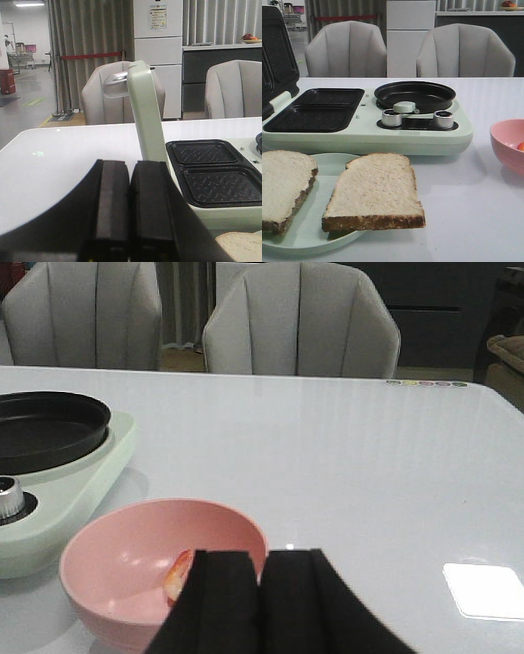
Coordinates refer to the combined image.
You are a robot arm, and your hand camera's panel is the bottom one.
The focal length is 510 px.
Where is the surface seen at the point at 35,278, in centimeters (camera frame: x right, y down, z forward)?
(-66.1, -52.7, 147.5)

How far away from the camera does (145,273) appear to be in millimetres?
1460

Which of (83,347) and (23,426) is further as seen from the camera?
(83,347)

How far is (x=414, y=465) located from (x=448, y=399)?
0.28m

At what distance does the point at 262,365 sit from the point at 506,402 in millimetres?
628

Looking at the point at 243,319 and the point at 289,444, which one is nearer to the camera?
the point at 289,444

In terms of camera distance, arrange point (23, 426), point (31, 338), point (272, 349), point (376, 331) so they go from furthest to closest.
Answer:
1. point (31, 338)
2. point (272, 349)
3. point (376, 331)
4. point (23, 426)

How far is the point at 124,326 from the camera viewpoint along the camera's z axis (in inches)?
59.84

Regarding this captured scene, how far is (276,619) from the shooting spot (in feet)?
0.30

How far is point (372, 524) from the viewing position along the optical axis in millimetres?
483

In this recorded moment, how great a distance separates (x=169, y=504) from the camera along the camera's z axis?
1.292 ft

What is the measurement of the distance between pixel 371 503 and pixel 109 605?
280 millimetres

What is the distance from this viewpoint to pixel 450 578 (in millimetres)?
417

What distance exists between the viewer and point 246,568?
10.8 cm

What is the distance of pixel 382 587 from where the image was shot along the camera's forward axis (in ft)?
1.32

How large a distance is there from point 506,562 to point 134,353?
1278 millimetres

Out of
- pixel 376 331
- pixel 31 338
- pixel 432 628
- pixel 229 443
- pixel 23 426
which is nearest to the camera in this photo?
pixel 432 628

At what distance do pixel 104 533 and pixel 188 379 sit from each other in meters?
0.54

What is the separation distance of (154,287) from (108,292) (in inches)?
6.35

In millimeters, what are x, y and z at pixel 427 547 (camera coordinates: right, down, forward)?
(145, 78, 454)

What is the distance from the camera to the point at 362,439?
2.187ft

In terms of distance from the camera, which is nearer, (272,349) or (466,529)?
(466,529)

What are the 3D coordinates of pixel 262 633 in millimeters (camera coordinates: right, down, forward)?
(0, 31, 90)
